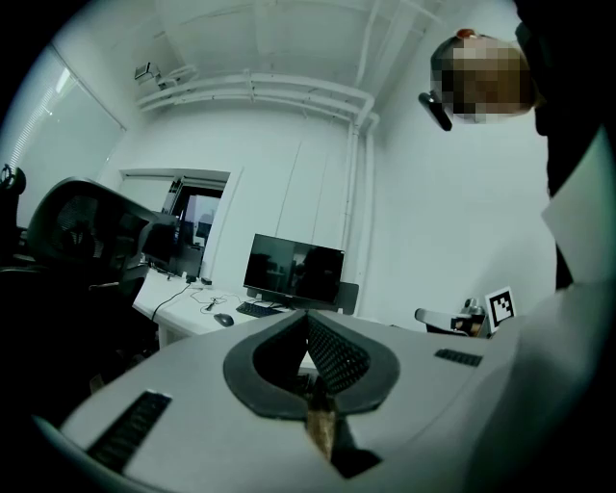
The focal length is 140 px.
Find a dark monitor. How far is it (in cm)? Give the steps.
Pixel: (285, 268)
Endpoints: (248, 260), (340, 278)
Apparent span = √((340 − 248)² + (278 − 260)²) = 94 px
True span ≈ 61.9 cm
Distance from the camera = focal length × true span / apparent span = 140 × 61.9 / 94 = 92.2 cm
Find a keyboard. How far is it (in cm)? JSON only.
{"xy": [248, 308], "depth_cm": 75.5}
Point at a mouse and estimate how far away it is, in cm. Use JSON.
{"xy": [223, 319], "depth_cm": 52.8}
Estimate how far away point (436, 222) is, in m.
0.768
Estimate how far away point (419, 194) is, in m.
0.945
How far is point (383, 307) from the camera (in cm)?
109.3
